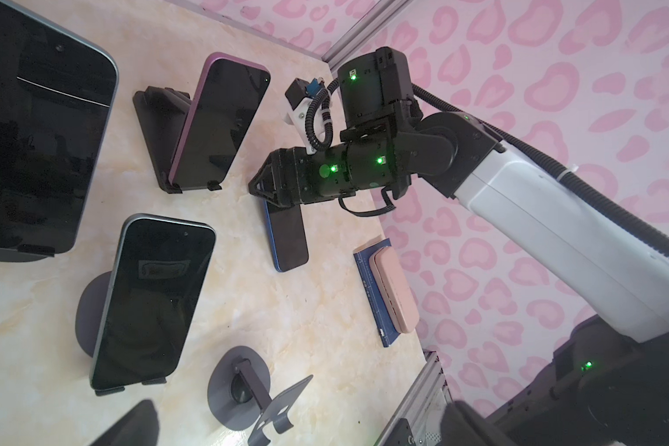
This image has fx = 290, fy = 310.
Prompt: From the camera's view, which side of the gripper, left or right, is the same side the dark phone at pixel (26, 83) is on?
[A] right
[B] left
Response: [B]

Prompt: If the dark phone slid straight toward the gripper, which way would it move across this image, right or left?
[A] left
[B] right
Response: [B]

